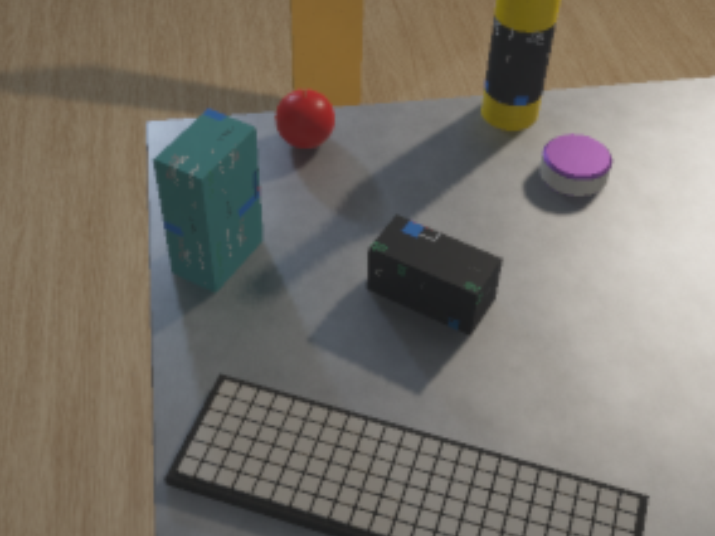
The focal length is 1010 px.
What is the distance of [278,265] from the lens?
1.147 m

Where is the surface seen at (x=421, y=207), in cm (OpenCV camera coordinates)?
(7.7, -7.3, 121.7)

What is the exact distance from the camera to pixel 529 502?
0.930 metres

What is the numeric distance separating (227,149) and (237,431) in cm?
28.3

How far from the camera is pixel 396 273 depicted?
107.7cm

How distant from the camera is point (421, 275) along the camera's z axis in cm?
105.8

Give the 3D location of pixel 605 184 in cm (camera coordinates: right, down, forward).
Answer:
(30.4, -10.2, 124.2)

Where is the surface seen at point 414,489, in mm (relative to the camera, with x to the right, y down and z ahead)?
(53, 205, 933)

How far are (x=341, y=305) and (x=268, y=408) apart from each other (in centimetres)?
16.5

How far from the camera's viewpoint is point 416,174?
4.123ft

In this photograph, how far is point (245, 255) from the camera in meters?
1.144

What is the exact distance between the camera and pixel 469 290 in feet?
3.400

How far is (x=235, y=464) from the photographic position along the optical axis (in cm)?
94.7

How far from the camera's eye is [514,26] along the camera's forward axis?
1.209 m

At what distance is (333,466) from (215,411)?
13.3cm
